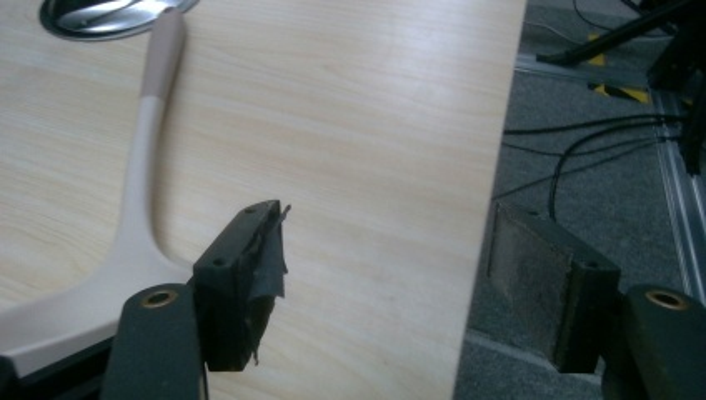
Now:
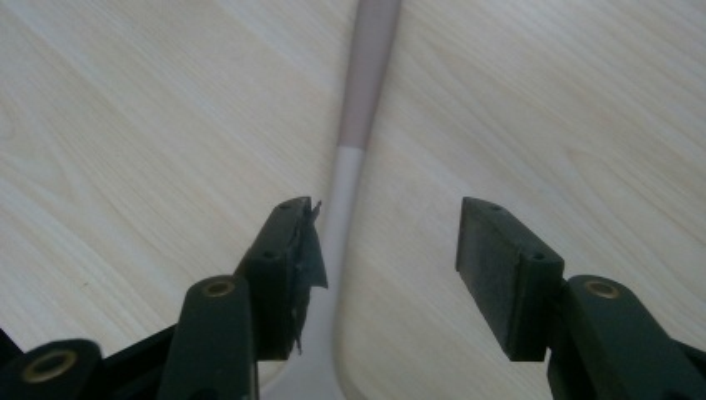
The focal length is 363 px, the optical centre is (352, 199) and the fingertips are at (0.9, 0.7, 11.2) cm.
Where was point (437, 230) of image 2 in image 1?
[253, 142]
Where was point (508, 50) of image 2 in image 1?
[267, 33]
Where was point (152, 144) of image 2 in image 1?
out of view
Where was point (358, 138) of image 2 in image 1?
[155, 90]
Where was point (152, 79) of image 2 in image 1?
out of view
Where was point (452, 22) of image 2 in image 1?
[225, 32]
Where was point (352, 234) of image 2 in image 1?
[159, 157]
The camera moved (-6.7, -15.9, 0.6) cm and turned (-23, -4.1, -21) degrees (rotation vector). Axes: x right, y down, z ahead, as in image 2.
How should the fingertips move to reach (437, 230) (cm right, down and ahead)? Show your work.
Same point in image 1: (253, 142)
Lens distortion: small
Without the rotation = (253, 142) rotated by (23, 4.1, 21) degrees = (326, -56)
Shift in y = -56 − 230 = -286 px
Pixels from centre = -56 − 199 = -255 px
Depth = (focal length × move down − pixels from centre × move ahead) / shift = (363 × (-15.9) − (-255) × 0.6) / (-286) = (-5771.7 − (-153)) / (-286) = -5618.7 / (-286) = 19.6 cm
Right of the camera = (x − centre x) × depth / focal length = (437 − 352) × 19.6 / 363 = 4.6 cm
Down from the camera = (y − centre y) × depth / focal length = (230 − 199) × 19.6 / 363 = 1.7 cm
From the fingertips = (right, down, depth) − fingertips = (4.6, 1.7, 19.6) − (0.9, 0.7, 11.2) = (3.7, 1.0, 8.4) cm
Between the fingers? no
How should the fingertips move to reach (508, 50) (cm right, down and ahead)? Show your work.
Same point in image 1: (267, 33)
Lens distortion: small
Without the rotation = (267, 33) rotated by (23, 4.1, 21) degrees = (389, -217)
Shift in y = -217 − 50 = -267 px
Pixels from centre = -217 − 199 = -416 px
Depth = (focal length × move down − pixels from centre × move ahead) / shift = (363 × (-15.9) − (-416) × 0.6) / (-267) = (-5771.7 − (-249.6)) / (-267) = -5522.1 / (-267) = 20.7 cm
Right of the camera = (x − centre x) × depth / focal length = (508 − 352) × 20.7 / 363 = 8.9 cm
Down from the camera = (y − centre y) × depth / focal length = (50 − 199) × 20.7 / 363 = -8.5 cm
From the fingertips = (right, down, depth) − fingertips = (8.9, -8.5, 20.7) − (0.9, 0.7, 11.2) = (8.0, -9.2, 9.5) cm
Between the fingers? no
